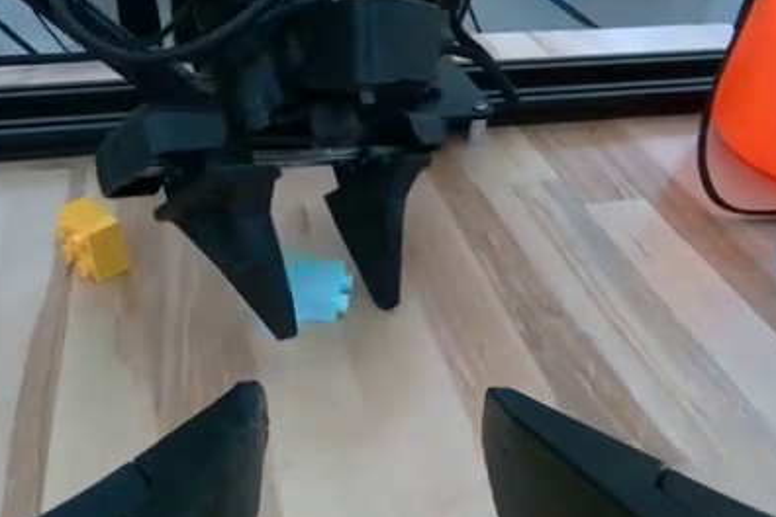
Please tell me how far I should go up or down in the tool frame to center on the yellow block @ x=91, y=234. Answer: Down: 2.4 centimetres
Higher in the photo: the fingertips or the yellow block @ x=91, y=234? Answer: The yellow block @ x=91, y=234
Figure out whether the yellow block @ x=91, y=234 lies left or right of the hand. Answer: Left
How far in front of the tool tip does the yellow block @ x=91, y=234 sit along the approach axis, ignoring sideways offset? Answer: 21.5 centimetres
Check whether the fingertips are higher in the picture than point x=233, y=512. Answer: Yes
